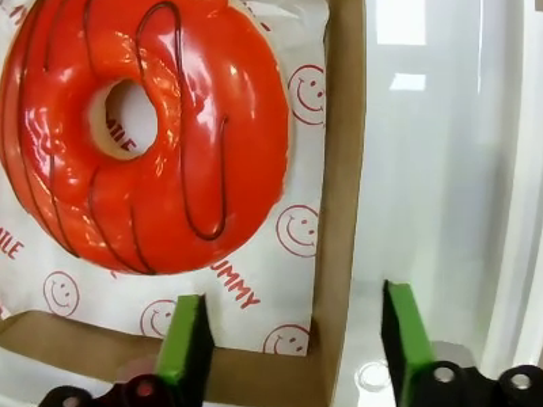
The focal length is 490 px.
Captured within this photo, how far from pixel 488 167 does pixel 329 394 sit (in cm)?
8.5

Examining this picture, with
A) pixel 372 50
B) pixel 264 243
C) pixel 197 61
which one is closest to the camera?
pixel 197 61

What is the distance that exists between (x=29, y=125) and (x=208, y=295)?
0.269ft

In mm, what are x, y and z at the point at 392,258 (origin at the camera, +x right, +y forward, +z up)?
(39, 156, -18)

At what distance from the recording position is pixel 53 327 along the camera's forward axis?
17.4 centimetres

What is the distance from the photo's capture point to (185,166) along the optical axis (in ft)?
0.40

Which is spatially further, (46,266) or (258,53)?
(46,266)

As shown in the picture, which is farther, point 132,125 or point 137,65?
point 132,125

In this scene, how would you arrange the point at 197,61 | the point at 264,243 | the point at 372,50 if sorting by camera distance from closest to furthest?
the point at 197,61, the point at 372,50, the point at 264,243

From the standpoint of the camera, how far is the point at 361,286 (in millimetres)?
160

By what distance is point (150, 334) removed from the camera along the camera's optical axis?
0.567 ft

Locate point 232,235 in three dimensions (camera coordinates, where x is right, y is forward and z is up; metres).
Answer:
(-0.010, 0.131, -0.009)

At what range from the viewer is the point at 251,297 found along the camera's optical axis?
0.544 ft

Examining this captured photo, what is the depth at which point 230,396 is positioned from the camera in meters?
0.15

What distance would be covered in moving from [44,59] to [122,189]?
1.66 inches

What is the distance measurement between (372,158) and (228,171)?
0.05m

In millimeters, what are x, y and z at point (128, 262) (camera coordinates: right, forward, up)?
(-41, 137, -17)

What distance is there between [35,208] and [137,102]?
0.05 meters

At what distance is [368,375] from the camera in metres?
0.17

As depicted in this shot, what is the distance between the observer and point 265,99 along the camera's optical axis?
0.12 metres

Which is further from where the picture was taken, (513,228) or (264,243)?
(264,243)

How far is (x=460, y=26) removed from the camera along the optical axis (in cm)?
13.1
